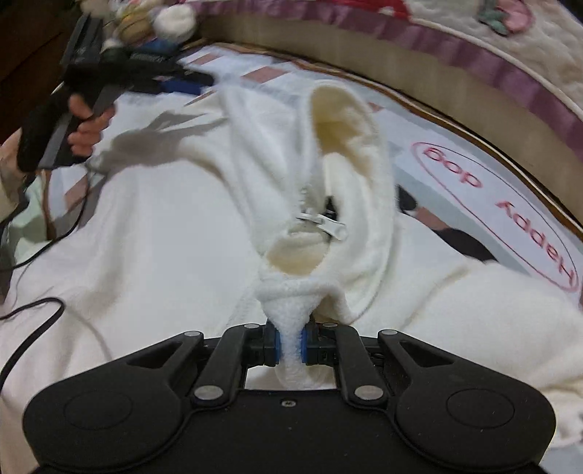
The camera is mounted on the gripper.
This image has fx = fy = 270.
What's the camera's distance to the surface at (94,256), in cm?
23.7cm
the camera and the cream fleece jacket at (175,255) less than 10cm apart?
No
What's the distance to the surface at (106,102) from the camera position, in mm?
211mm
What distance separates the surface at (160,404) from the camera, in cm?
4.9cm
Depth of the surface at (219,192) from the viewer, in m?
0.259m
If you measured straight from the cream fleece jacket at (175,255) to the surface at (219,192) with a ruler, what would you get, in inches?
3.1in
